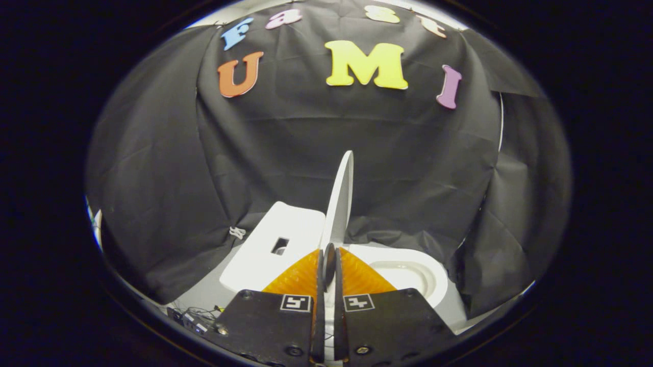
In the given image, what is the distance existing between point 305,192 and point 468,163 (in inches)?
43.25

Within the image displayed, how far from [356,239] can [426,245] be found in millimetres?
580

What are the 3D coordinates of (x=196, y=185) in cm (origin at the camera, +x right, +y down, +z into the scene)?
(-93.1, -0.2, 85.0)

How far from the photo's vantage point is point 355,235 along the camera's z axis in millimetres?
1227

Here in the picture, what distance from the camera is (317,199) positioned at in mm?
1146

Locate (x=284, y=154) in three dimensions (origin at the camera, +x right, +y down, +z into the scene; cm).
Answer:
(-29.2, -22.8, 98.2)

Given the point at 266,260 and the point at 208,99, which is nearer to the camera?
the point at 266,260

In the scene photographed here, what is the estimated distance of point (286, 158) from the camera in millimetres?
999

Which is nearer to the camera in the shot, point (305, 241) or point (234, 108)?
point (305, 241)

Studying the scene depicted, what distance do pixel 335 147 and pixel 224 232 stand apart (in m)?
1.160

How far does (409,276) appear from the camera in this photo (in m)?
0.468

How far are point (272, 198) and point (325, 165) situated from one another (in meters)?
0.546

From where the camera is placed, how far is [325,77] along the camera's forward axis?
652mm

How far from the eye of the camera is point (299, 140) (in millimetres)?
909

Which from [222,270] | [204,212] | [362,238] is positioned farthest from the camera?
[362,238]

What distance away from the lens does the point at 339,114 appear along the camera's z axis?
0.773 metres

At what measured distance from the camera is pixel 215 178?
3.371 feet

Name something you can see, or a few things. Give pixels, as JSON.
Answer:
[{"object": "thin white strip", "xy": [501, 122]}, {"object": "small white knotted cord", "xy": [237, 233]}, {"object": "pale floor", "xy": [209, 293]}]
